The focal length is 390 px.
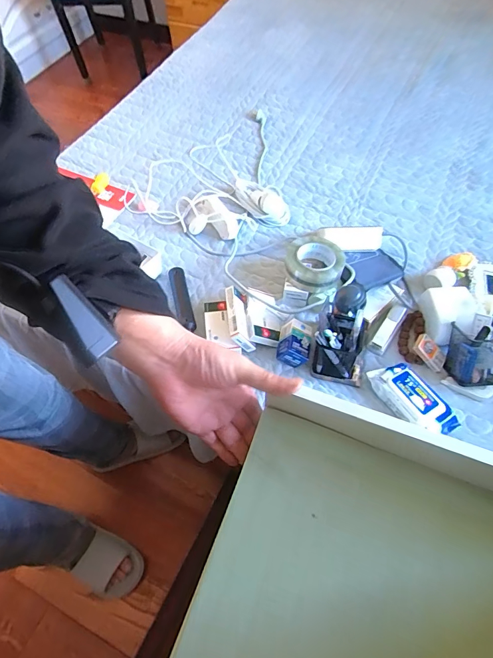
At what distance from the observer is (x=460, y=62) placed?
52.06 inches

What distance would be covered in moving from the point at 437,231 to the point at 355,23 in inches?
40.23

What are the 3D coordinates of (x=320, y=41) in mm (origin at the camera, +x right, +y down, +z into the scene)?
(269, -1044, 1419)

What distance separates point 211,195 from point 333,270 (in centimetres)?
38.9

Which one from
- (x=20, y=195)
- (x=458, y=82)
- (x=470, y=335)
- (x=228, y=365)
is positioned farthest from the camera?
(x=458, y=82)

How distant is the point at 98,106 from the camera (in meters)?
2.028

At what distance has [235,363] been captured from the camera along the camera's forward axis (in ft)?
1.179

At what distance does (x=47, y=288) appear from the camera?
29.5cm

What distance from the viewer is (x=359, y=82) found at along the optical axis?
129.2 cm

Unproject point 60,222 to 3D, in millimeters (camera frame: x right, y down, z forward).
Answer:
(-148, -84, 311)

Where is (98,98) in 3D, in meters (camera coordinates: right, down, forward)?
(-0.766, -1.192, 2.017)

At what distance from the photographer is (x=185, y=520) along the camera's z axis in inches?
39.55

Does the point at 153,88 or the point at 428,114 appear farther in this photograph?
the point at 153,88

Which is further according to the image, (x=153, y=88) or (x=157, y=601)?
(x=153, y=88)

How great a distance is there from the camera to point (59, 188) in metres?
0.320

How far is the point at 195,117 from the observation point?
121.4 cm

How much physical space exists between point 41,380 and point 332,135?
3.336ft

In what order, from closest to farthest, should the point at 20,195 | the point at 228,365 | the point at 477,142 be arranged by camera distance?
the point at 20,195, the point at 228,365, the point at 477,142

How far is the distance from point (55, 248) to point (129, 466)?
3.016ft

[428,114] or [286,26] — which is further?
[286,26]

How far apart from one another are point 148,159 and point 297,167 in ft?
1.386

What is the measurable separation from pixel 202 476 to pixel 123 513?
22.4 centimetres

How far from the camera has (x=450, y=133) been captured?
111.4 centimetres
